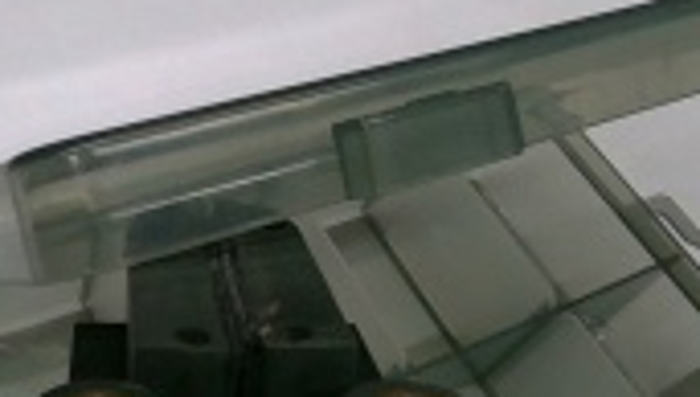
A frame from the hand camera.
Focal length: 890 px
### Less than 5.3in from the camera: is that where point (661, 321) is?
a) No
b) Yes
a) No

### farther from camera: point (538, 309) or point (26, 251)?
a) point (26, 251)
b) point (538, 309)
b) point (538, 309)

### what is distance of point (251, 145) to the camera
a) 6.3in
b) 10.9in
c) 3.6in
c) 3.6in

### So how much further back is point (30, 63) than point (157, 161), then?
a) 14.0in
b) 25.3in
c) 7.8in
c) 7.8in

